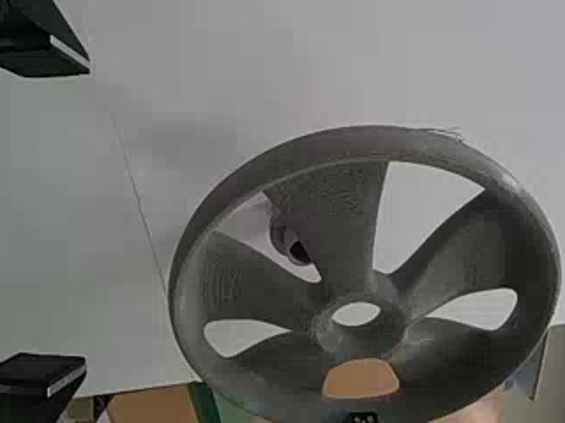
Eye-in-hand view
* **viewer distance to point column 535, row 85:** 0.478 metres
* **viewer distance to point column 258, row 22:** 0.418 metres
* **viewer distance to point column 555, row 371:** 1.835 metres
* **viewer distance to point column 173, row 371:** 0.615 metres
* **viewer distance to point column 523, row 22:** 0.446 metres
